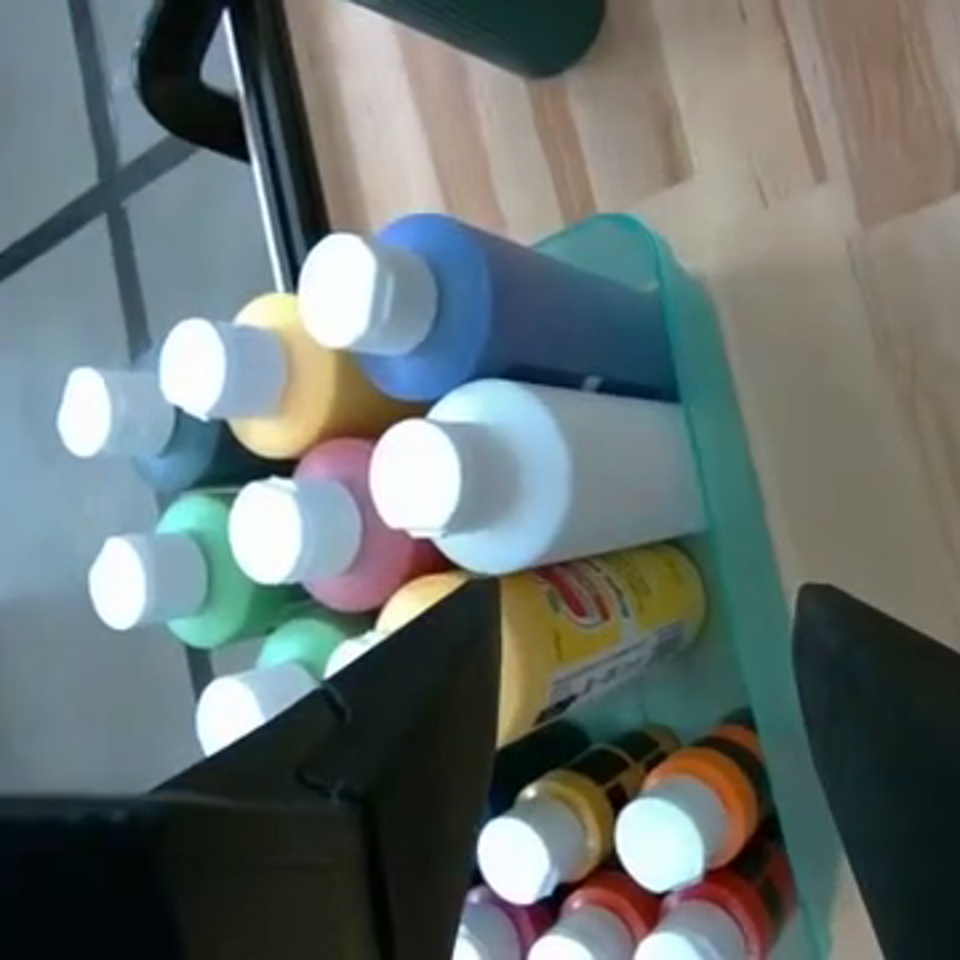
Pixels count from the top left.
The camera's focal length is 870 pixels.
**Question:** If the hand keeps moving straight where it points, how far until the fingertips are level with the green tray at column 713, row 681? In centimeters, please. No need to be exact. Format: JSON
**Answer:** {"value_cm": 19}

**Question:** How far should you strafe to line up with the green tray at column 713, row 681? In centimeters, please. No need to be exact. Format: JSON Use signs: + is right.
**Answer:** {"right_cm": 4}

